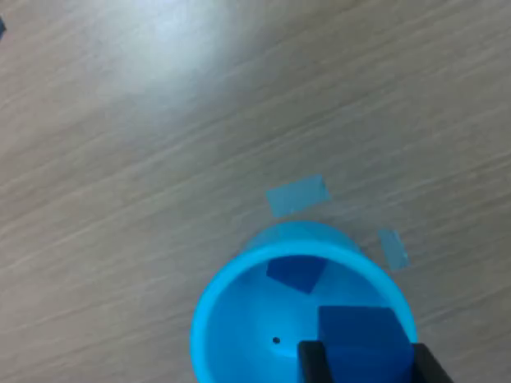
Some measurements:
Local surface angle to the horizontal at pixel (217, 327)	79°
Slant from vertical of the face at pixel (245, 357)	7°
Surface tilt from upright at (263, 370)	3°
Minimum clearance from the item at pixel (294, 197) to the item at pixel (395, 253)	34 mm
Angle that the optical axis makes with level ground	78°
